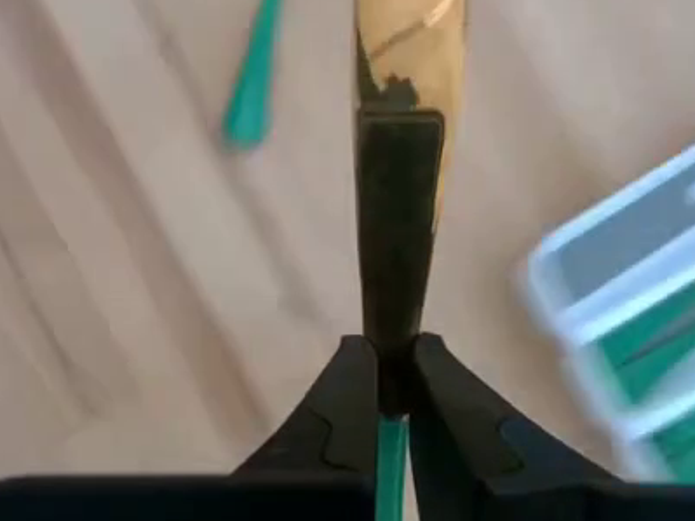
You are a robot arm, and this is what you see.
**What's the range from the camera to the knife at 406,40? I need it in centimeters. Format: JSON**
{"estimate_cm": 6.9}

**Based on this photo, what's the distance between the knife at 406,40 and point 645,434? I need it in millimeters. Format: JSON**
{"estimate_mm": 320}

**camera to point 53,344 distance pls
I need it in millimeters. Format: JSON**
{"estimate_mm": 266}

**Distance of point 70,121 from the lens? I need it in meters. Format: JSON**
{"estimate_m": 0.275}

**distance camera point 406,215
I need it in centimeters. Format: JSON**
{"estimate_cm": 8.2}

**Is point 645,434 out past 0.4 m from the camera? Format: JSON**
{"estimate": false}

